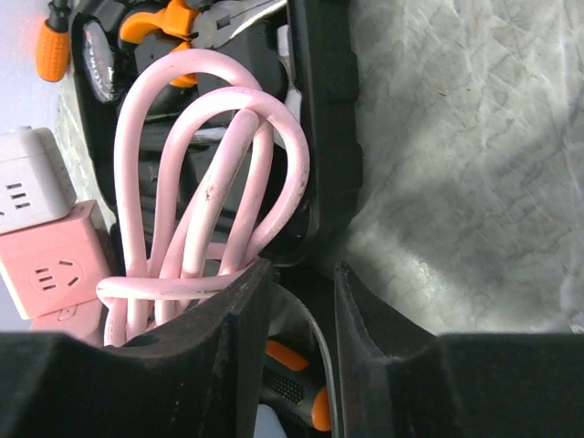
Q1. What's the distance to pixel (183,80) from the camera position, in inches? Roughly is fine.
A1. 8

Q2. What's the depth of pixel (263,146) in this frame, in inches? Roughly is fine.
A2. 5

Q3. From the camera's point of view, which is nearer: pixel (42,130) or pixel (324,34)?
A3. pixel (324,34)

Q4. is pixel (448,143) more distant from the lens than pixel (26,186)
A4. No.

